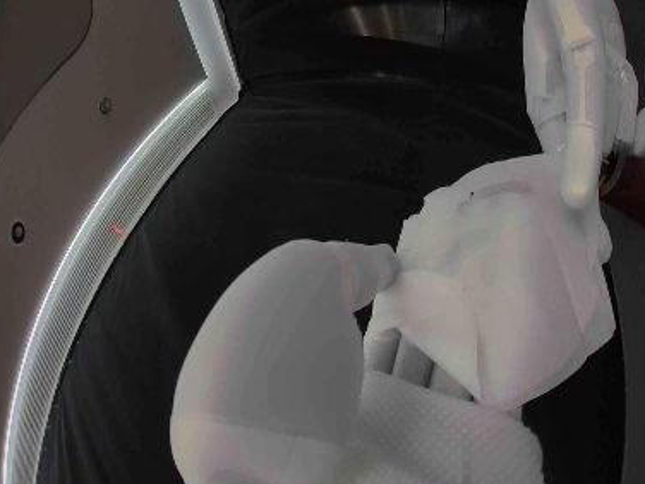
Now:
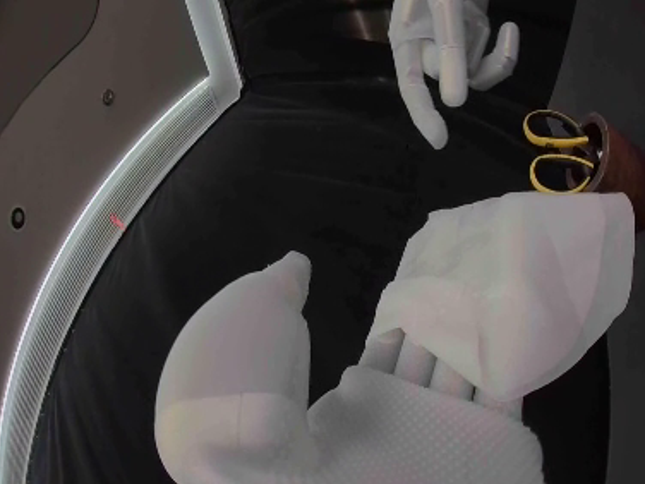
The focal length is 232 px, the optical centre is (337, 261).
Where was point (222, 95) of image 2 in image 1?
[220, 98]
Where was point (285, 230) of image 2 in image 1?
[288, 233]
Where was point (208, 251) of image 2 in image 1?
[210, 257]
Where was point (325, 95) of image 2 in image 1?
[324, 93]
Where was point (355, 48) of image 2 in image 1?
[353, 45]
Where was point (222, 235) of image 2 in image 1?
[223, 241]
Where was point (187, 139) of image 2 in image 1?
[187, 144]
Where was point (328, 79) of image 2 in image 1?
[327, 78]
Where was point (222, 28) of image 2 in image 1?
[218, 30]
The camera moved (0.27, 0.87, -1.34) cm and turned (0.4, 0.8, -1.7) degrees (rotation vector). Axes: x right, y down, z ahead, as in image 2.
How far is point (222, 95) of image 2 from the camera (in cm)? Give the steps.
Same point in image 1: (220, 98)
Lens distortion: too large to triangulate
Depth by eye: about 123.8 cm
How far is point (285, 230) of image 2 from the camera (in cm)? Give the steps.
Same point in image 1: (288, 233)
Lens distortion: small
With the camera's turn undone = (288, 233) rotated by (-0.4, -0.8, 1.7) degrees = (285, 233)
Shift in y = 233 - 230 = 3 px, too small to triangulate
Depth by eye: about 74.4 cm
